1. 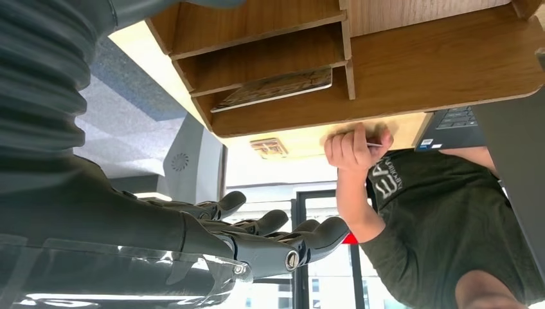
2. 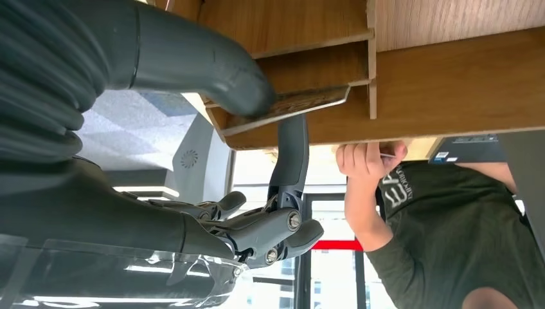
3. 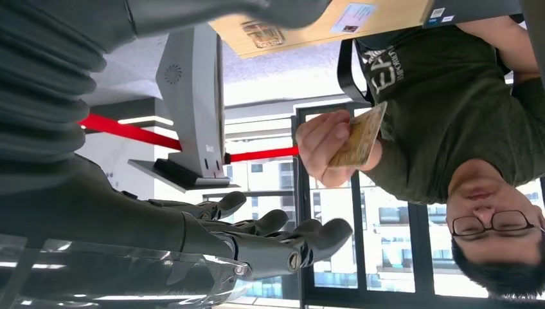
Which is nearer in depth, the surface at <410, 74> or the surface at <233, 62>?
The surface at <410, 74>.
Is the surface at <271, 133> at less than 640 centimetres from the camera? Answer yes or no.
Yes.
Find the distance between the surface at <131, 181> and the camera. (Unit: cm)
I'd estimate 259.8 centimetres.
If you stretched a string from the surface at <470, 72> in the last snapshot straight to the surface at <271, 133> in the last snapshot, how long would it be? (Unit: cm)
That's roughly 319.0 centimetres.
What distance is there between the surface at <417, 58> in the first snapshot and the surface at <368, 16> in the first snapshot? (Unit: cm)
That's roughly 4.1 centimetres.
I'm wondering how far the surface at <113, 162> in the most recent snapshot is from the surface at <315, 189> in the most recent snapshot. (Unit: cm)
They're about 222.6 centimetres apart.
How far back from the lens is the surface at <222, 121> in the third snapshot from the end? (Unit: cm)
About 19.5 centimetres.
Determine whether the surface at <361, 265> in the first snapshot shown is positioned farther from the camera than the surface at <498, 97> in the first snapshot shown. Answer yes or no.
Yes.
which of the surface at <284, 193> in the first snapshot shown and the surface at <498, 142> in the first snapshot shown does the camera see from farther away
The surface at <284, 193> in the first snapshot shown, it's more distant.
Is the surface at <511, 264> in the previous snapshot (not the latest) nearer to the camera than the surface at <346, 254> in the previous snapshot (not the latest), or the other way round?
That's the surface at <511, 264> in the previous snapshot (not the latest).
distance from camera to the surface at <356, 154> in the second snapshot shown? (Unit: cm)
Maybe 46.2 centimetres.
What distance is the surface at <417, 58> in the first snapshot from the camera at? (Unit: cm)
Depth: 16.8 centimetres.
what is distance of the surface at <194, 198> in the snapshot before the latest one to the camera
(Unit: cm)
It's about 123.9 centimetres away.
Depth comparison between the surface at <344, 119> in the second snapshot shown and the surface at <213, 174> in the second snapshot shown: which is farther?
The more distant is the surface at <213, 174> in the second snapshot shown.
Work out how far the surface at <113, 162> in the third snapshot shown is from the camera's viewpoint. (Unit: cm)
The camera is 259.3 centimetres from the surface at <113, 162> in the third snapshot shown.
